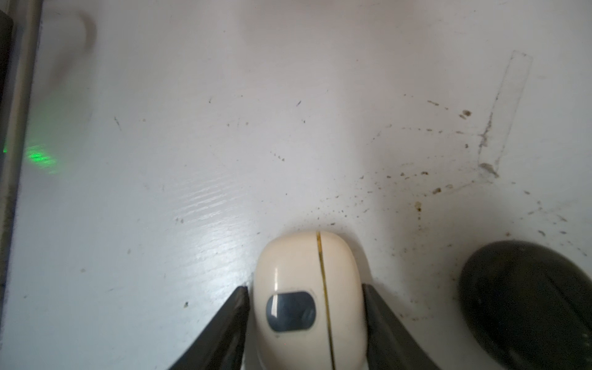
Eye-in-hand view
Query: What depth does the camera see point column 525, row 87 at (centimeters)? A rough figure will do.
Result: 13
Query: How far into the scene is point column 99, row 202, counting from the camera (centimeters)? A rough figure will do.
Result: 12
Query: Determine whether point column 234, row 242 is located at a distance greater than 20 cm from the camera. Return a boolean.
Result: false
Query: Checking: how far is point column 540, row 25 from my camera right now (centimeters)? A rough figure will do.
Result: 14
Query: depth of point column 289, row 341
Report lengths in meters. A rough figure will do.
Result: 0.08
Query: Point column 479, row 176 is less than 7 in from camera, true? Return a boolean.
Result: true
